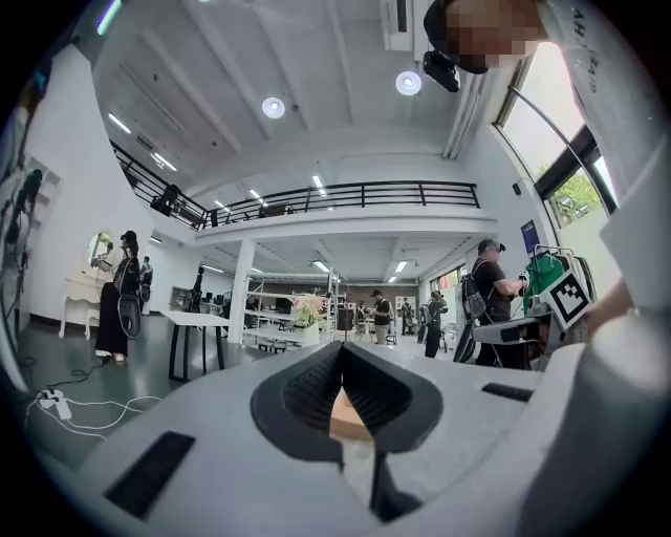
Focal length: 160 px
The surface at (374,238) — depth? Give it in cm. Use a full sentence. The camera sees the surface at (374,238) at a depth of 358.2 cm.
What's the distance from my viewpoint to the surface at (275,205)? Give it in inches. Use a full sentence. The estimated depth of the surface at (275,205) from the camera is 145.0 in.
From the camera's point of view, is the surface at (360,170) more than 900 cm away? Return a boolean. False
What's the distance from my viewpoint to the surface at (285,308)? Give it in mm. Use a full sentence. The range from the camera to the surface at (285,308) is 7314 mm.
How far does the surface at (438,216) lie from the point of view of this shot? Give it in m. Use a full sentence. The distance between the lens and the surface at (438,216) is 2.502 m.
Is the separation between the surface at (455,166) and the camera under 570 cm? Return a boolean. True
